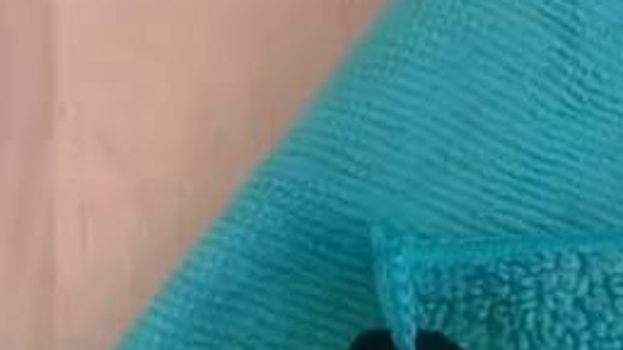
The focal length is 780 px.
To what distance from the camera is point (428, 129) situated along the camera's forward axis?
0.12 m

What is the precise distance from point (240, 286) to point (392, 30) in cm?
4.6

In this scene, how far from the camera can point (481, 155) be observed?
11.7 cm

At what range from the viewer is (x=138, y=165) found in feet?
0.40

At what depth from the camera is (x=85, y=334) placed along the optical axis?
0.11 m

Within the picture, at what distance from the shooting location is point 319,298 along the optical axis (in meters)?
0.11

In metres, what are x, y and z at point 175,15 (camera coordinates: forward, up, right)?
(0.128, 0.025, -0.022)

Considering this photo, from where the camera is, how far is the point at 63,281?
0.12 metres

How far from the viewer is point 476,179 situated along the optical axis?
0.381 ft

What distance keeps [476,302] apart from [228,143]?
0.148 feet

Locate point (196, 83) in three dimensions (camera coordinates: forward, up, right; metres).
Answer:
(0.126, 0.014, -0.018)

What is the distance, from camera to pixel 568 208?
4.58 inches

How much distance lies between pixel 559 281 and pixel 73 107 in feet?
0.26

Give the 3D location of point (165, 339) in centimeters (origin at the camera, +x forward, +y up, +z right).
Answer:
(11.1, -2.4, -2.1)

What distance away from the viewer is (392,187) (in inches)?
4.55

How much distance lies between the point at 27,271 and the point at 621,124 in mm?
93

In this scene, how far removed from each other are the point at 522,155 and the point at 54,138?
72mm

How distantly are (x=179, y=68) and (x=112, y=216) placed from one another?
0.084 feet
